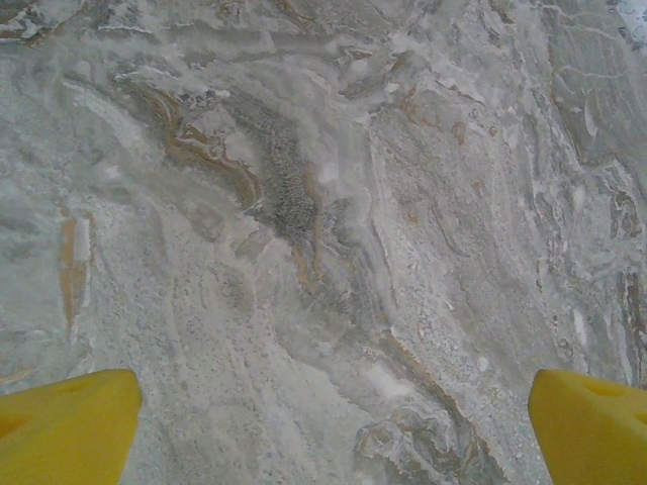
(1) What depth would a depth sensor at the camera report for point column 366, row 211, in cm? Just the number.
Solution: 24.7
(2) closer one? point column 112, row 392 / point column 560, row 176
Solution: point column 112, row 392
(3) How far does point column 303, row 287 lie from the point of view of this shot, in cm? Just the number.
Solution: 22.8
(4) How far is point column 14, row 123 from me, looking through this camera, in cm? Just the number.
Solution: 17.2
